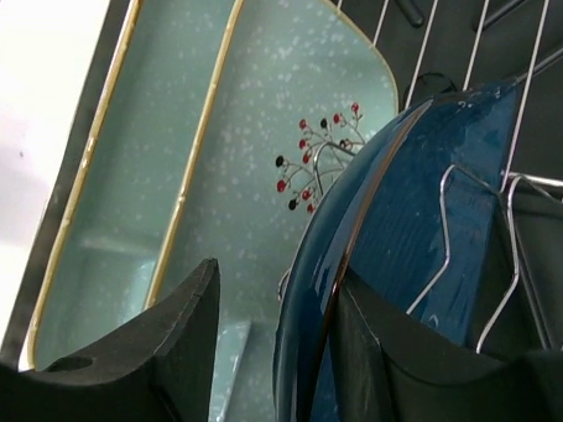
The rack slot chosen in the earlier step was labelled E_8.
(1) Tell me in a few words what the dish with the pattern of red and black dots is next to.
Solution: The dark blue plate
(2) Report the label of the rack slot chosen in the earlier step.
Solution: The chosen rack slot was labelled E_8.
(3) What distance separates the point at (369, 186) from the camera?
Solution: roughly 13.6 centimeters
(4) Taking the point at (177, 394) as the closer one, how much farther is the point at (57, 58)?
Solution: roughly 42.3 centimeters
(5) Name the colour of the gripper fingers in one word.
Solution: Black
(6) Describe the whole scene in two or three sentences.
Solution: Two dark gripper fingers are positioned around the edge of a glossy dark blue plate among thin metal rack wires. Beside it are pale green dishes, one decorated with a branching pattern of red and black dots. A bright white area fills the upper left corner.
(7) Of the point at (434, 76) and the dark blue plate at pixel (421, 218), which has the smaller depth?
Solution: the dark blue plate at pixel (421, 218)
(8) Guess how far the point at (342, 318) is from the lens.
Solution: roughly 11.4 centimeters
